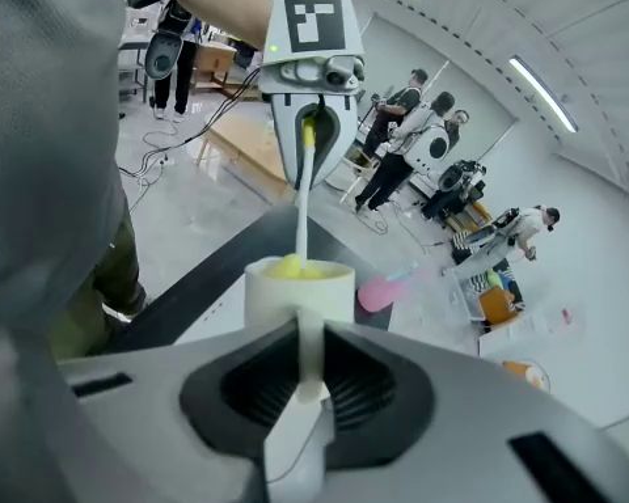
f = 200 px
(1) If I drew a straight line from the spot at pixel (207, 224) to the spot at pixel (468, 222), how long would it be? I need it in metres. Answer in JSON.
Solution: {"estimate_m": 4.45}
(2) If I drew a straight line from the spot at pixel (163, 151) to the spot at pixel (354, 152), how long would it be? I need it in metres. Answer in JSON.
Solution: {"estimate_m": 2.14}
(3) If I drew a straight line from the spot at pixel (375, 316) to the spot at pixel (185, 296), how long would it be? I need it in metres. Answer in JSON.
Solution: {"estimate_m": 0.47}
(4) Along the viewing direction, how far away is the spot at pixel (375, 316)? I need it in metres. Answer in JSON.
Solution: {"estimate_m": 0.54}
(5) How much distance separates the camera from the spot at pixel (354, 152)? I need it in metres. Answer in JSON.
Solution: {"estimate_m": 2.28}
(6) Which has the larger depth value, the spot at pixel (163, 151) or the spot at pixel (185, 296)? Answer in JSON.
Solution: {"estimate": "spot at pixel (163, 151)"}
(7) What's the additional depth of the spot at pixel (207, 224) compared with the spot at pixel (367, 290)? I need it in metres. Answer in JSON.
Solution: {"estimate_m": 0.83}
(8) what depth is the spot at pixel (468, 222) at
I need it in metres. Answer in JSON.
Solution: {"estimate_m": 3.40}
